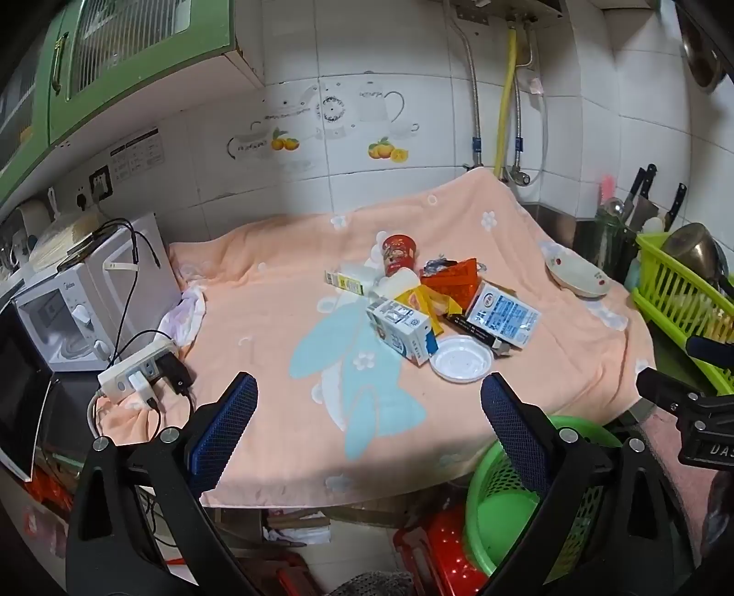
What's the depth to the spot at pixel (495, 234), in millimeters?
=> 612 mm
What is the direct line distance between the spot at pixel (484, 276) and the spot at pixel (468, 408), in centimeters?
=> 35 cm
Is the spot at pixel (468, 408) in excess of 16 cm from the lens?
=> Yes
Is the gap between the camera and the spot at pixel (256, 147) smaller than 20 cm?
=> No
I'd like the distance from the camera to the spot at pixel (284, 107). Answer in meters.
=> 0.51 m
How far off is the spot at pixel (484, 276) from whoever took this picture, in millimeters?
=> 599 mm
